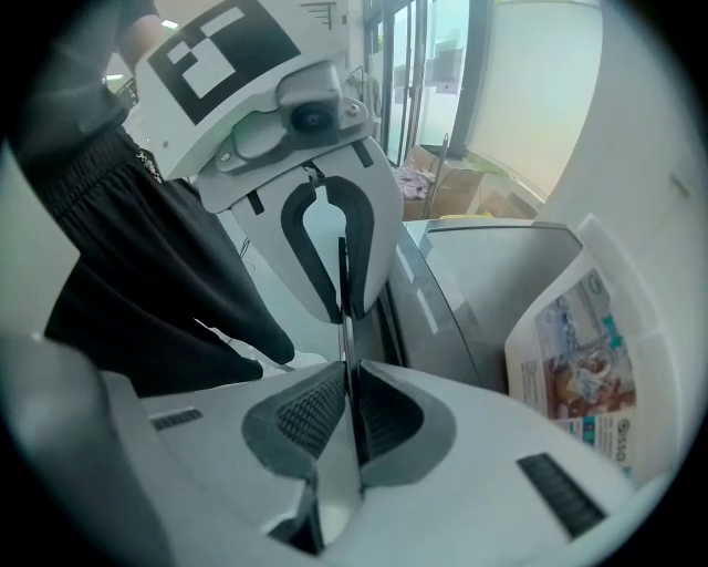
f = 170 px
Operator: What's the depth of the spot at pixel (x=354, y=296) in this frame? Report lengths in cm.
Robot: Approx. 12.0 centimeters.
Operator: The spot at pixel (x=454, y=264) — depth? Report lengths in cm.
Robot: Approx. 14.1 centimeters.
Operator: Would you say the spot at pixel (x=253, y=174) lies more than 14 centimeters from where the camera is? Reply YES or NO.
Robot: NO.
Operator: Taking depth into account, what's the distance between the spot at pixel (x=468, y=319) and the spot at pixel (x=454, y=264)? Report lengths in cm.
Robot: Approx. 5.6 centimeters.
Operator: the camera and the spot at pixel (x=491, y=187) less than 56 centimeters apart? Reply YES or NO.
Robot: NO.
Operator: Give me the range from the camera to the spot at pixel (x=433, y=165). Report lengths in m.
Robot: Approx. 0.831 meters.
